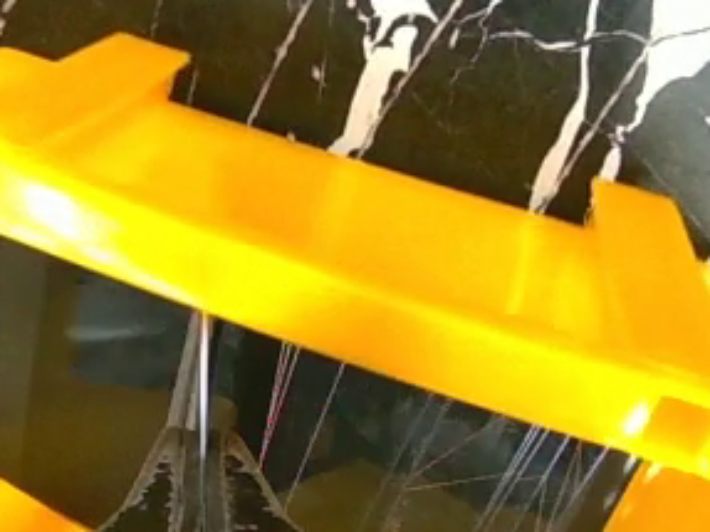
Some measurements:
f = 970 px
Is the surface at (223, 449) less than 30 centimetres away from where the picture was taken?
Yes.
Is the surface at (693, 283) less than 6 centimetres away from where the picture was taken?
No.
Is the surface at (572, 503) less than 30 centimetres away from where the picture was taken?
Yes.
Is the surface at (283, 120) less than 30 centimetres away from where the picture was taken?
Yes.
